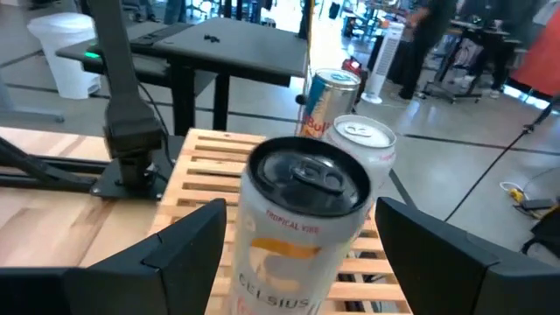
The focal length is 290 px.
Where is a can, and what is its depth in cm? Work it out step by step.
Location: (335, 83)
Edges: (308, 98), (350, 110)
Apparent size = √((350 − 308)² + (110 − 98)²) = 44 px
True size ≈ 5.1 cm
Depth = focal length × true size ÷ apparent size = 290 × 5.1 ÷ 44 = 33.6 cm
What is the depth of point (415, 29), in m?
3.605
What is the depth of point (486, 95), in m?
4.453
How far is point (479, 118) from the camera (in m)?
3.577
